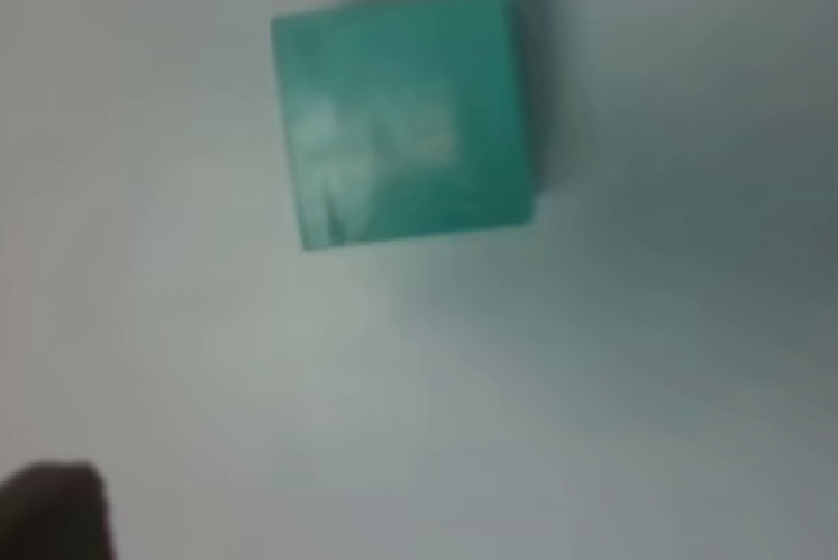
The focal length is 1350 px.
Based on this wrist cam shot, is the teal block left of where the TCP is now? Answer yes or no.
yes
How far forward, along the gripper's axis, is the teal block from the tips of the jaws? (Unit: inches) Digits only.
4.5
